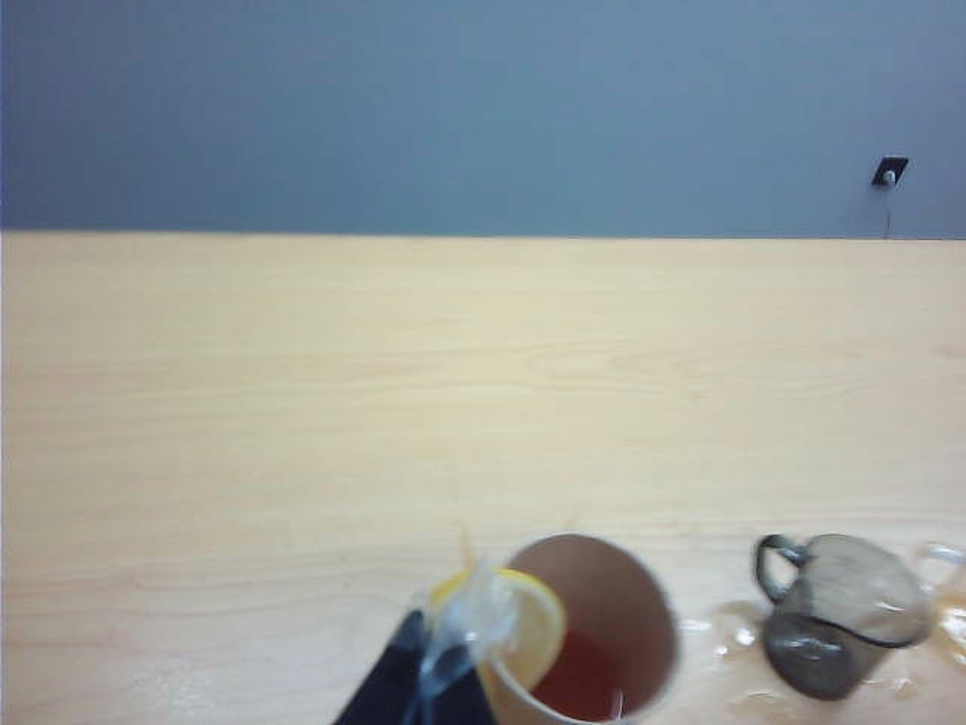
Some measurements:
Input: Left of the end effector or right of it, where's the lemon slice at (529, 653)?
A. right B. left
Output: A
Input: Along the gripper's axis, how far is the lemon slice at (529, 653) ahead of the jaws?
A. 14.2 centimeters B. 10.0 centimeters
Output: B
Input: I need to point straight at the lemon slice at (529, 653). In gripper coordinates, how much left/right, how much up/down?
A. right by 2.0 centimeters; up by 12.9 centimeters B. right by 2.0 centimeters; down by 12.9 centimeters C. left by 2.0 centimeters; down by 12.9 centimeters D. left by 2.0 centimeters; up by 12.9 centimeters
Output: B
